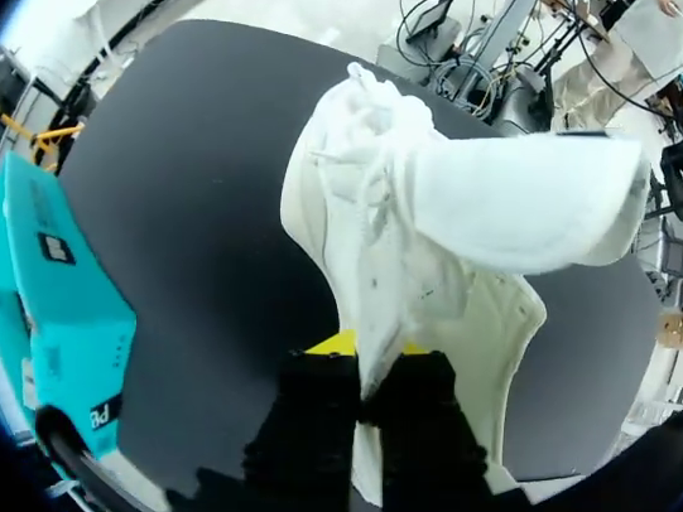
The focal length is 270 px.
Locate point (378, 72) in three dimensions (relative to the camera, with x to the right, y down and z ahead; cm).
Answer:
(4.0, -22.2, 26.4)

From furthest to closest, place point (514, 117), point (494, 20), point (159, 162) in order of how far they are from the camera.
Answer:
point (514, 117)
point (494, 20)
point (159, 162)

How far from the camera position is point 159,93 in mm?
272

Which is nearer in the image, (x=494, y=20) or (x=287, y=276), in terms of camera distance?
(x=287, y=276)

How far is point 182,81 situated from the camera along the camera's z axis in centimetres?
27.2

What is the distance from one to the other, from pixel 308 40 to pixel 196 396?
18.24 inches

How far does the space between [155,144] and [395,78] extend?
0.318 m

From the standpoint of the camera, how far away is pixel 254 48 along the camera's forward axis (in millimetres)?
274

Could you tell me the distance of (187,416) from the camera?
228 millimetres

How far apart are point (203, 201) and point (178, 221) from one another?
38 millimetres

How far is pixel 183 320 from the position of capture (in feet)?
0.786

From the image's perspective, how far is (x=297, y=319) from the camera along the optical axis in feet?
0.781

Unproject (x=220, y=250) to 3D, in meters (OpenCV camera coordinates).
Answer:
(-0.121, -0.004, 0.246)

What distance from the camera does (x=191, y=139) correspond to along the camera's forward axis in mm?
260

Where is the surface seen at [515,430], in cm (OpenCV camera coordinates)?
(20.2, 22.1, 21.8)

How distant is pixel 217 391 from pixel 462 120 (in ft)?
1.333

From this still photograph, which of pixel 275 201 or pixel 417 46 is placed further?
pixel 417 46

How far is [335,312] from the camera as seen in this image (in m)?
0.238

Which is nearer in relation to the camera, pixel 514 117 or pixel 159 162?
pixel 159 162

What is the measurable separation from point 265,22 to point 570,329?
200.9 centimetres

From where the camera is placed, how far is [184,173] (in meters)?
0.255

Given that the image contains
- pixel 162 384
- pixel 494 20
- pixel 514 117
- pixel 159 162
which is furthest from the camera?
pixel 514 117

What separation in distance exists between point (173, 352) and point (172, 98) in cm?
32.8
